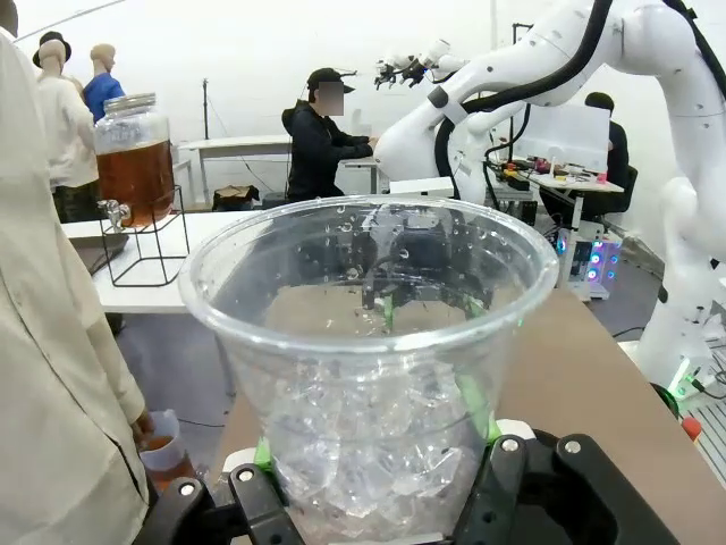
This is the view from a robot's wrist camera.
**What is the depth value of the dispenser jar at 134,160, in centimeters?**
62.7

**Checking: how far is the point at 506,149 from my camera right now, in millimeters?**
2396

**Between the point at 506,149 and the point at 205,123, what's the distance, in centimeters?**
278.4

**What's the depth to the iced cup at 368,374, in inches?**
3.1

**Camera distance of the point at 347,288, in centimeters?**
15.5

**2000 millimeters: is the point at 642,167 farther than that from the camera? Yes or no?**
Yes.

